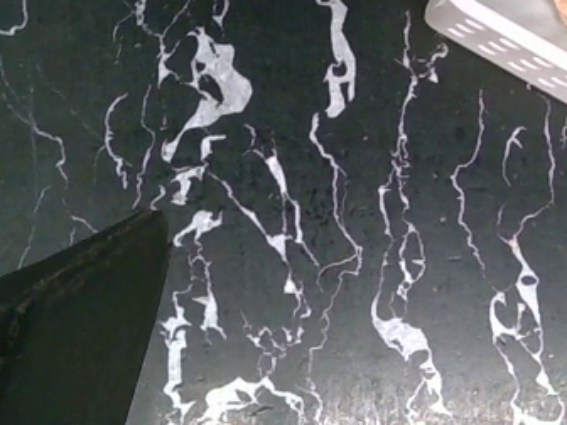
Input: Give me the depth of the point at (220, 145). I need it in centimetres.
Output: About 29.4 cm.
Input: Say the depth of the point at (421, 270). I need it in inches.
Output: 11.8 in.
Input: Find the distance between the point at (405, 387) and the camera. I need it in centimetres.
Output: 30.7 cm from the camera.
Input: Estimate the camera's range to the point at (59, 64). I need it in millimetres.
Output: That's 291 mm.
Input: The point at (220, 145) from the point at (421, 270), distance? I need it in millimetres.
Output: I'd say 106 mm.
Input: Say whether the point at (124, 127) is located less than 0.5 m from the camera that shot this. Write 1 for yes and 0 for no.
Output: 1
